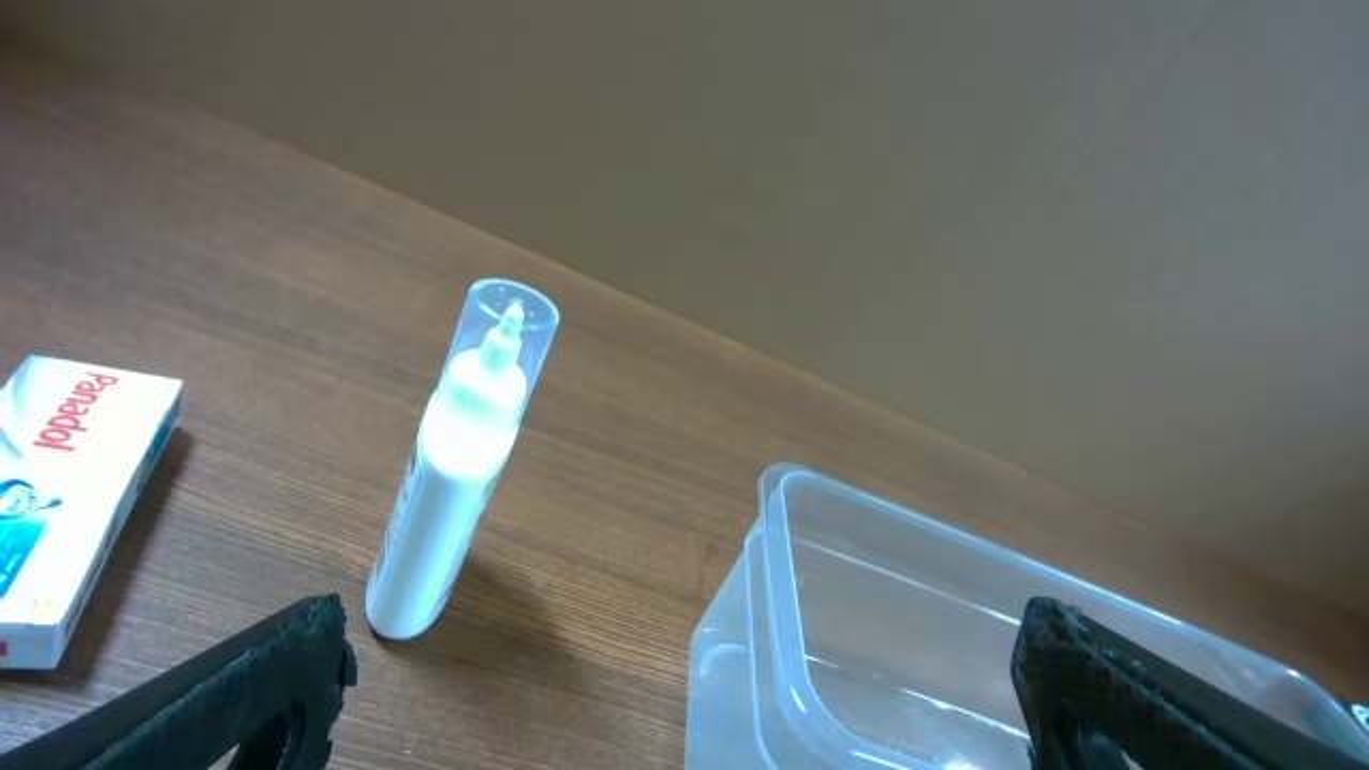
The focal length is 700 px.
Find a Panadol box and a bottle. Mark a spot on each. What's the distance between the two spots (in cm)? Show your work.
Panadol box: pixel (78, 503), depth ≈ 22.1 cm
Bottle: pixel (463, 463), depth ≈ 21.6 cm
Offset across the image ≈ 12.7 cm
Depth offset = 22.1 - 21.6 = 0.5 cm
Total distance = √(offset across the image² + depth offset²) = √(12.7² + 0.5²) = 12.7 cm
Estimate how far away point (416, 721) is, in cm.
23.7
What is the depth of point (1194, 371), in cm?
62.0
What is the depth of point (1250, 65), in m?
0.492
